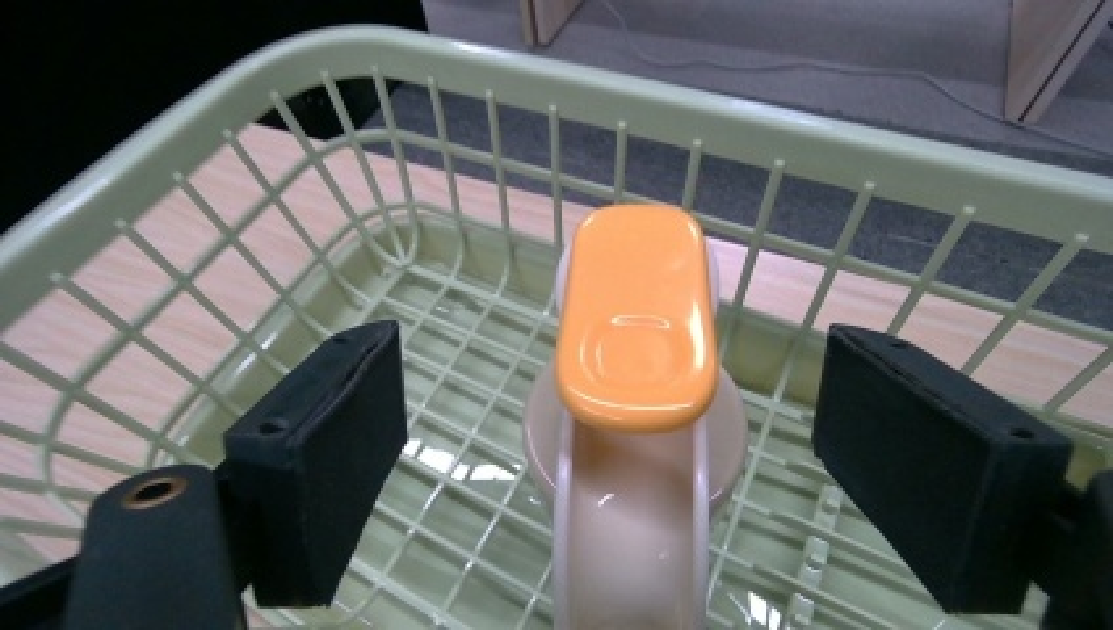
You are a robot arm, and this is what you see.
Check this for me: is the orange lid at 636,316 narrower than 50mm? yep
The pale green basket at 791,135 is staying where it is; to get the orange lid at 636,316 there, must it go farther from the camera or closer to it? farther
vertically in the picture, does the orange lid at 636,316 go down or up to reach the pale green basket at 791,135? up
